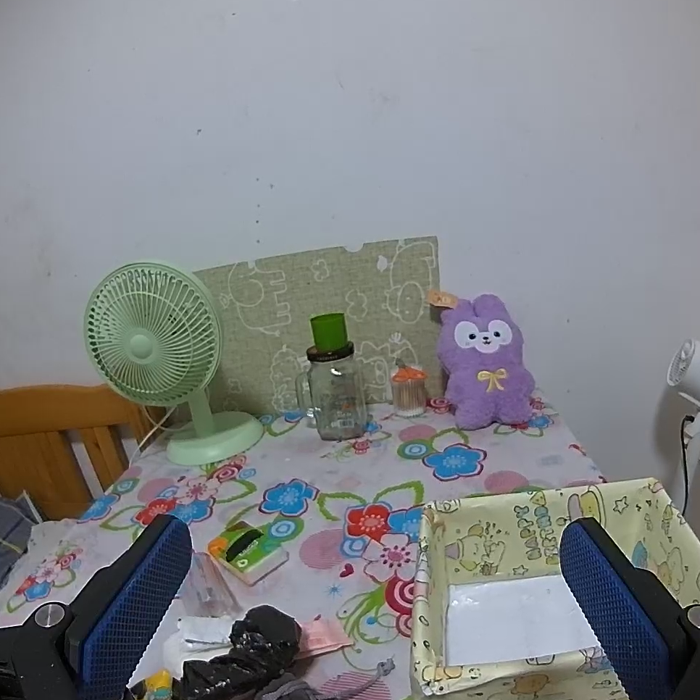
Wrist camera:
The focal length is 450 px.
Operator: Which direction, right or left, must x grow across the image so that the purple plush toy gets a larger x than the fan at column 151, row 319?
Robot: Right.
Operator: If this photo were mirrored left-to-right, would the fan then appear to the left of the purple plush toy?
Robot: No.
